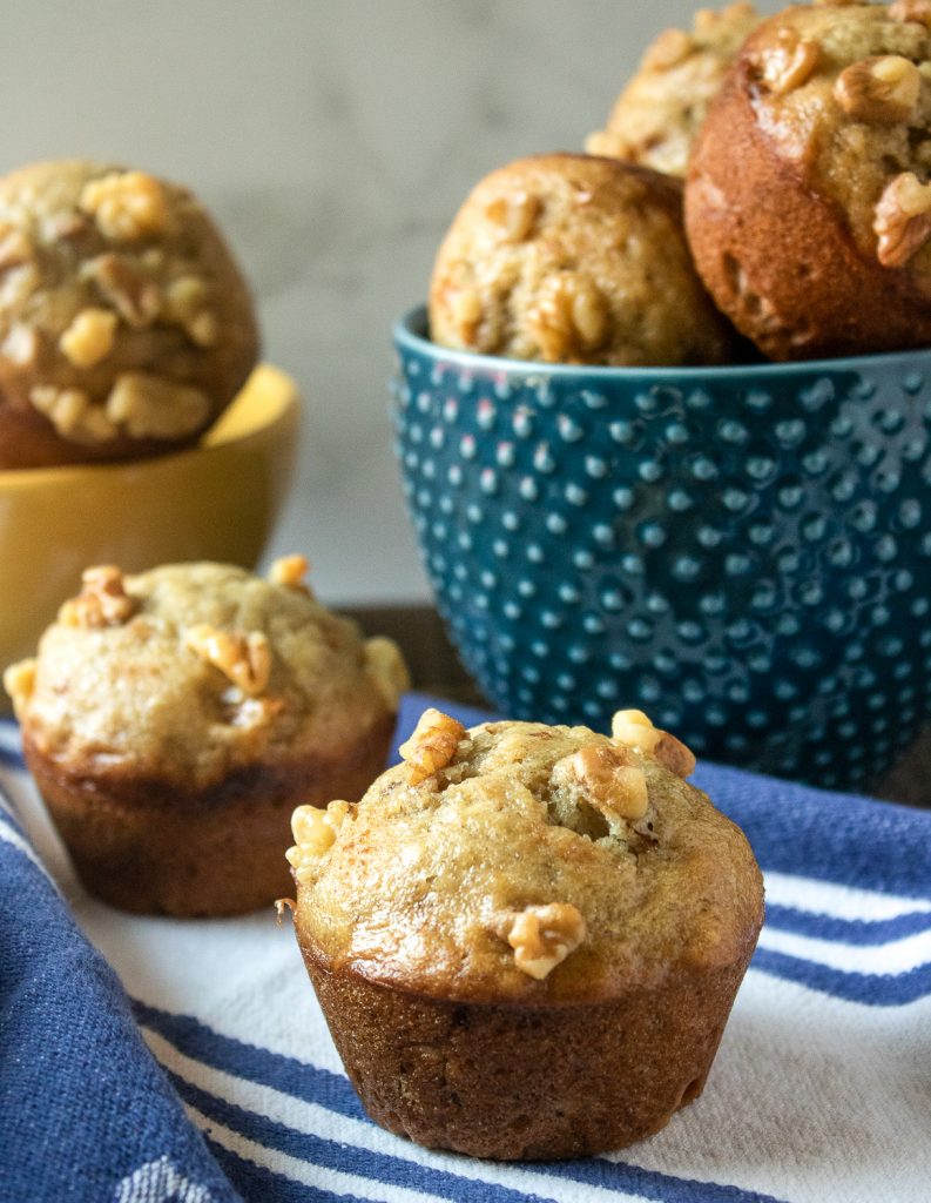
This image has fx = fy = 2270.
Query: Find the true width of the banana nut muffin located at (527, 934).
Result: Maybe 6.6 centimetres.
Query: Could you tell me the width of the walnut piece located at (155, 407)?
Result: Probably around 1.3 centimetres.
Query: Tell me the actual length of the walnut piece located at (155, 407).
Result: It's about 2.1 centimetres long.
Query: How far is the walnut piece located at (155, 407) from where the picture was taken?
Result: It's roughly 46.5 centimetres from the lens.
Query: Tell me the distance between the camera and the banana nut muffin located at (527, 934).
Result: That's 31.1 centimetres.
